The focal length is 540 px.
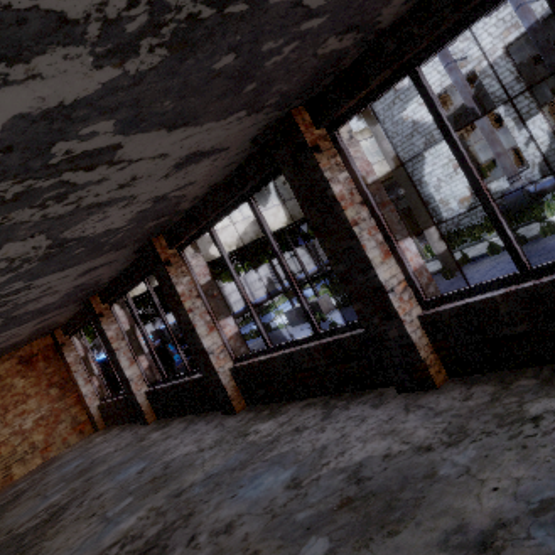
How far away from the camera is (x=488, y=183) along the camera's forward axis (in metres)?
25.7

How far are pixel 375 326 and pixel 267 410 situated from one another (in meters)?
3.16

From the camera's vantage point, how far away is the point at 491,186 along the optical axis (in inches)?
1003

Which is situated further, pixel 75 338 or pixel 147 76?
pixel 75 338

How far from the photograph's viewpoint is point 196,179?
21.4ft

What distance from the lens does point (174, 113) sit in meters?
4.01

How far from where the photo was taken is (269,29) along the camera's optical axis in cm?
332

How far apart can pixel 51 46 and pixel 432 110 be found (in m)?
3.27

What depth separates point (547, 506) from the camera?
3.07 metres

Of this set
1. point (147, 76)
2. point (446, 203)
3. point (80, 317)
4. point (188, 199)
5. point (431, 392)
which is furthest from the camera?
point (446, 203)

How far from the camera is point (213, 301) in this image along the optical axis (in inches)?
375

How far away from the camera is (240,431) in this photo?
813 centimetres

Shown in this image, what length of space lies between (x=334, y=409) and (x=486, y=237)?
55.8ft

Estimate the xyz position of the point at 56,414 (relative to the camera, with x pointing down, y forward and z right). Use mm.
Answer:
(3810, 16876, -6401)

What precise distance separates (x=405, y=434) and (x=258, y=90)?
325 centimetres

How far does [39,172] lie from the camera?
3901 mm

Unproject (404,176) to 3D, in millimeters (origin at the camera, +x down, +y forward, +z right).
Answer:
(-3627, 18457, 4465)

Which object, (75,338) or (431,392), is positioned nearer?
(431,392)

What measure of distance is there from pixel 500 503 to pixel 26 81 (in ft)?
11.4

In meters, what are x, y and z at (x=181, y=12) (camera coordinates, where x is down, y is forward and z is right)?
(-1.37, 2.64, -0.50)

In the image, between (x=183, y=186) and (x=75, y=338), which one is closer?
(x=183, y=186)

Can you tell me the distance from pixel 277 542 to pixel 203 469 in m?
3.05

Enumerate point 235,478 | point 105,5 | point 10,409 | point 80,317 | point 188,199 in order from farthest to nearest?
1. point 10,409
2. point 80,317
3. point 188,199
4. point 235,478
5. point 105,5
